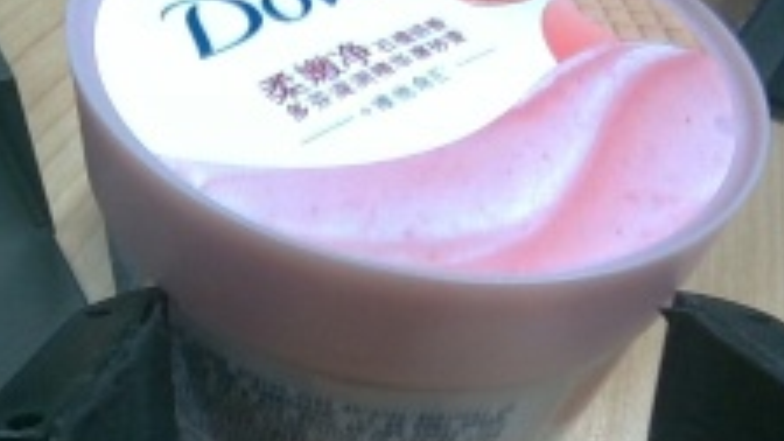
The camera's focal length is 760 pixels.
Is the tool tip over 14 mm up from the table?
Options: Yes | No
Yes
